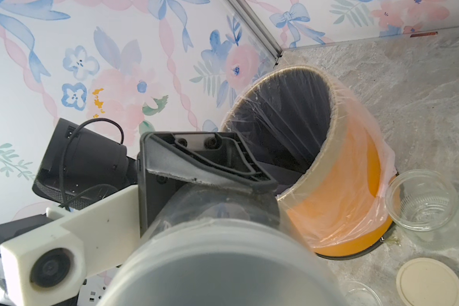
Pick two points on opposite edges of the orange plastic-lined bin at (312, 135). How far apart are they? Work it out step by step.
Real size ≈ 32.8 cm
Opposite edges: (263, 77), (383, 237)
Apparent size = sqrt((383 - 263)^2 + (237 - 77)^2) = 200 px
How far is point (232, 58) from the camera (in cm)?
85.9
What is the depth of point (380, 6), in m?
0.58
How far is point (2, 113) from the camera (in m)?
0.56
